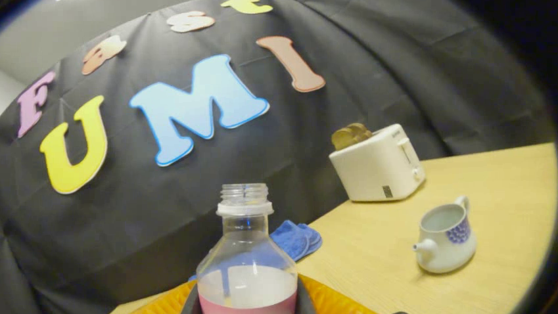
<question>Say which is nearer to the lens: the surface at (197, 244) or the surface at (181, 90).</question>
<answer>The surface at (197, 244).</answer>
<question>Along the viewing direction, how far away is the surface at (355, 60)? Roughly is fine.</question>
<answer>78 cm.</answer>
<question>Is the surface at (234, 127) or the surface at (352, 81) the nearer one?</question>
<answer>The surface at (234, 127).</answer>
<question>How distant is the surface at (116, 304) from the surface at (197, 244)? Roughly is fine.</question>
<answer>47 cm.</answer>
